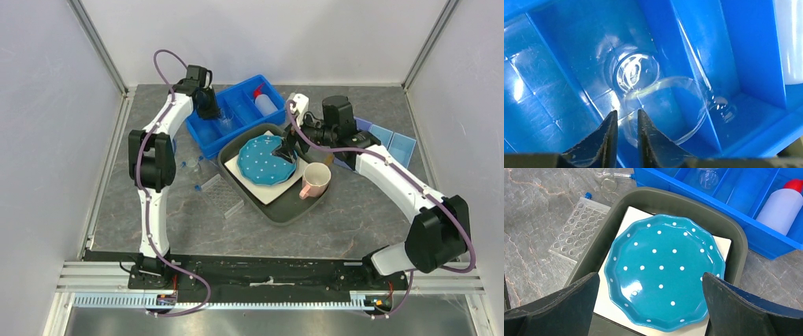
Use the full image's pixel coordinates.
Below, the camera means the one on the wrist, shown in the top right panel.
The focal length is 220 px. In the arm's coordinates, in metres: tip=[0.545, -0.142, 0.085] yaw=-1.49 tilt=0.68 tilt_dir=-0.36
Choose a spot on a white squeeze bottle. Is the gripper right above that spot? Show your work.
White squeeze bottle: at (789, 25)
Where the gripper would land: (608, 90)
Offset right in the image ≈ 0.153 m
Offset up in the image ≈ 0.058 m
Image right, in the arm's axes = (cos(yaw), sin(yaw)) = (cos(-1.49), sin(-1.49)) = (0.081, -0.997)
Image up, in the arm's axes = (-sin(yaw), cos(yaw)) = (0.997, 0.081)
Move = offset right × image right + offset up × image up = 0.153 × (0.081, -0.997) + 0.058 × (0.997, 0.081) = (0.070, -0.148) m
Goal = tip + move = (0.545, -0.142) + (0.070, -0.148) = (0.615, -0.290) m
Length of the move = √(0.070² + (-0.148)²) = 0.164 m
Lined up (within 0.02 m)? 0.164 ≥ 0.02, so no
